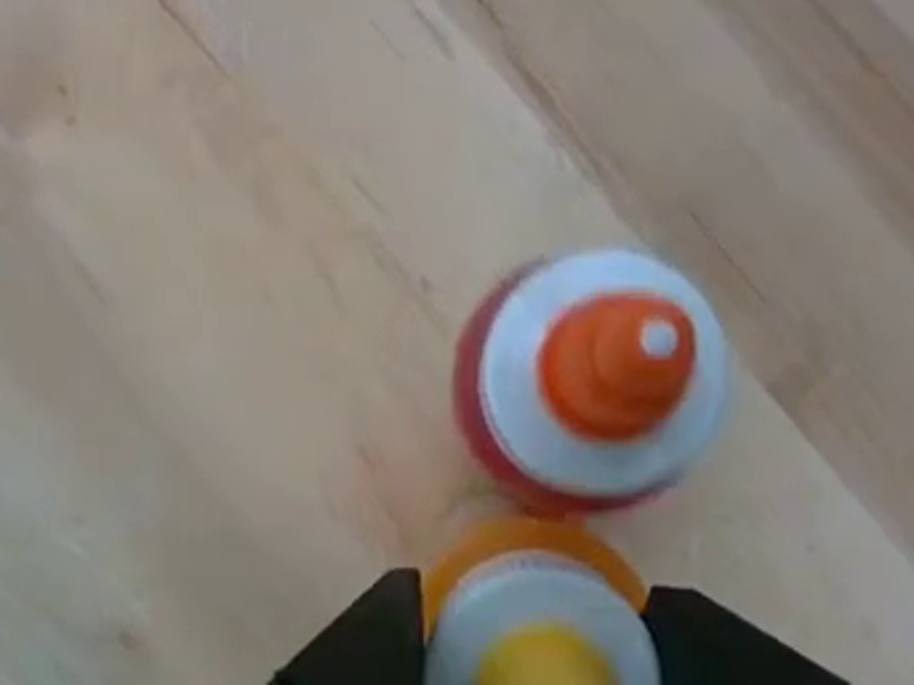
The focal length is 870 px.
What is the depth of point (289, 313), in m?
0.189
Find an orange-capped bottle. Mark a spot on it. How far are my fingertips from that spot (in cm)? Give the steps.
Where the fingertips would meet: pixel (546, 614), depth ≈ 11.0 cm
Orange-capped bottle: pixel (592, 371), depth ≈ 8.4 cm
Forward = object depth − fingertip depth = 8.4 − 11.0 = -2.6 cm
Right of the fingertips ≈ 0.2 cm
Down from the fingertips ≈ -2.8 cm
Distance = √(forward² + right² + down²) = √((-2.6)² + 0.2² + (-2.8)²) = 3.8 cm
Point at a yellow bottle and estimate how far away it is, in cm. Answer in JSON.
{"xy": [544, 665], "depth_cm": 8.6}
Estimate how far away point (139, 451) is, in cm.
18.9
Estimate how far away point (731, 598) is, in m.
0.189
